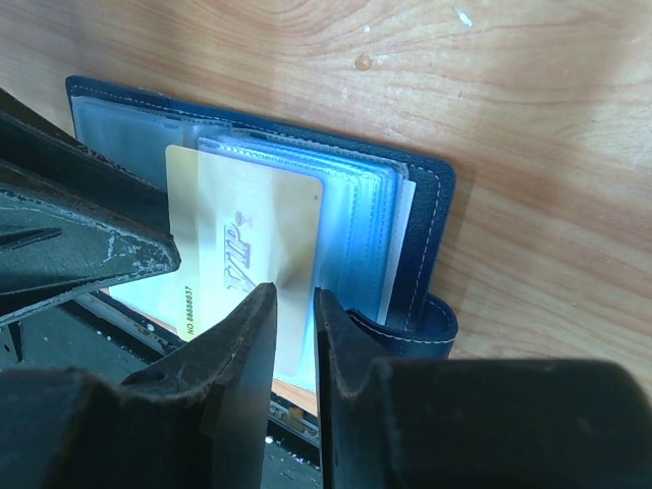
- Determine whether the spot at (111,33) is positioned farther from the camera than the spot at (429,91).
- Yes.
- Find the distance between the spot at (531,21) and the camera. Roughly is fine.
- 98 mm.
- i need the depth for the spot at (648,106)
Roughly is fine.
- 95 mm.
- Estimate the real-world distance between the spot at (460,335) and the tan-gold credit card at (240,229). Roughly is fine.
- 80 mm.
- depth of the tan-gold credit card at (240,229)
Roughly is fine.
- 147 mm.
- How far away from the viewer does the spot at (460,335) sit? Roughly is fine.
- 140 mm.
